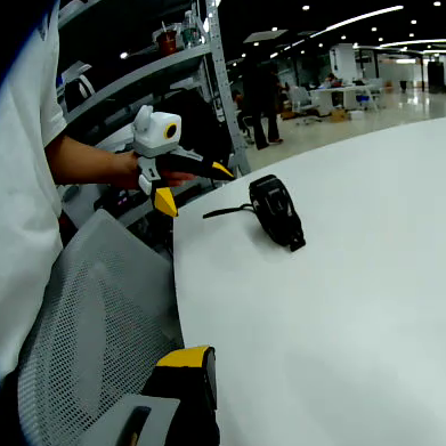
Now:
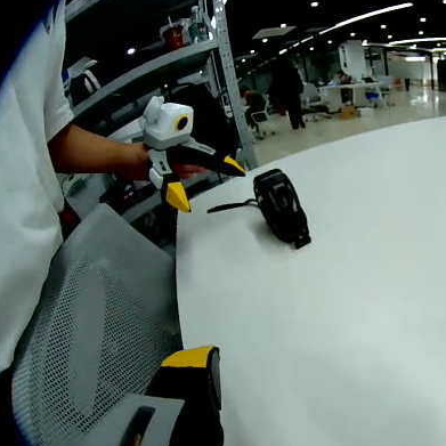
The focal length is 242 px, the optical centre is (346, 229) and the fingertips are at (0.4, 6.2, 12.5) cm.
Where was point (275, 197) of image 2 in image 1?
[270, 202]
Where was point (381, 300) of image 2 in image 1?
[374, 300]
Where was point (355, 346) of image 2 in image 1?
[350, 344]
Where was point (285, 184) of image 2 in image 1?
[280, 189]
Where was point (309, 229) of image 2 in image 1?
[303, 233]
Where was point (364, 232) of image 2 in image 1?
[357, 234]
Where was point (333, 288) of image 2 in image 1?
[328, 288]
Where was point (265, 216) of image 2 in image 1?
[260, 220]
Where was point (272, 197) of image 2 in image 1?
[267, 202]
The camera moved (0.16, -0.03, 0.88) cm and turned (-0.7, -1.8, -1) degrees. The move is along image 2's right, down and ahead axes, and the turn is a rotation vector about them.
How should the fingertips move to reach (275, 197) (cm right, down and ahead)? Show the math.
Match in image 1: (270, 202)
Lens distortion: small
With the camera's turn undone = (270, 202) rotated by (0.7, 1.8, 1) degrees = (279, 198)
Parallax in x = 279 - 275 = 4 px, too small to triangulate
Depth ≈ 30.3 cm
Right of the camera ≈ -9.3 cm
Down from the camera ≈ -4.1 cm
From the fingertips = (right, down, depth) - fingertips = (-9.3, -4.1, 30.3) - (0.4, 6.2, 12.5) = (-9.7, -10.3, 17.8) cm
If I closed now, would that point be between the fingertips? no
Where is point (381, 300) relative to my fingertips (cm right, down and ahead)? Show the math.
Match in image 1: (374, 300)
Lens distortion: small
With the camera's turn undone = (374, 300) rotated by (0.7, 1.8, 1) degrees = (380, 298)
Parallax in y = 298 - 300 = -2 px, too small to triangulate
Depth ≈ 22.2 cm
Right of the camera ≈ 3.3 cm
Down from the camera ≈ 6.8 cm
From the fingertips = (right, down, depth) - fingertips = (3.3, 6.8, 22.2) - (0.4, 6.2, 12.5) = (2.9, 0.6, 9.7) cm
If I closed now, would that point be between the fingertips? no
